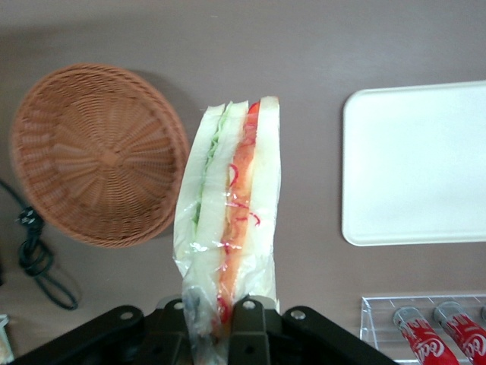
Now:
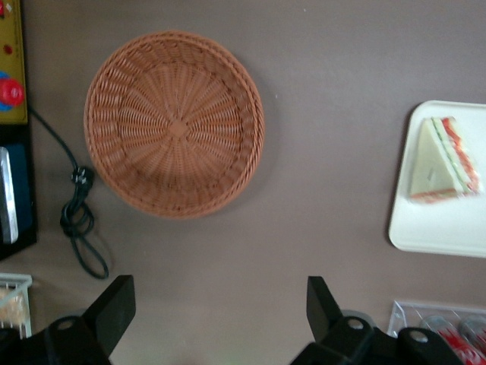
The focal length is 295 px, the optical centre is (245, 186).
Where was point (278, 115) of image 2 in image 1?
hidden
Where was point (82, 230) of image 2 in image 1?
[42, 267]
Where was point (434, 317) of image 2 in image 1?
[406, 308]
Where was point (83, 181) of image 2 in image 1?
[30, 221]
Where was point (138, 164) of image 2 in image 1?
[80, 198]
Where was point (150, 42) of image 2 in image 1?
[59, 78]
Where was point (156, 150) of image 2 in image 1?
[95, 181]
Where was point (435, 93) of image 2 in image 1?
[367, 81]
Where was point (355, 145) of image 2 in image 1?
[293, 147]
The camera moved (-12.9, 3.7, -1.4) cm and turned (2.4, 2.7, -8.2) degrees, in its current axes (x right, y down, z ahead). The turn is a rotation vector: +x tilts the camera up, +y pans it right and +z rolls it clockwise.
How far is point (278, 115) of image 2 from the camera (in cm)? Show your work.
Match in image 1: hidden, so can't triangulate
Depth ~ 50.9 cm
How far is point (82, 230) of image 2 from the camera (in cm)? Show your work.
Match in image 1: (42, 267)
Lens distortion: small
With the camera's turn undone = (42, 267) rotated by (-2.4, -2.7, 8.2) degrees = (8, 251)
Parallax in x = 8 - 82 = -74 px
Pixels from centre = 8 - 245 = -237 px
Depth = (focal length * move right - pixels from centre * move ahead) / parallax = (295 * (-12.9) - (-237) * (-1.4)) / (-74) = (-3805.5 - 331.8) / (-74) = -4137.3 / (-74) = 55.9 cm
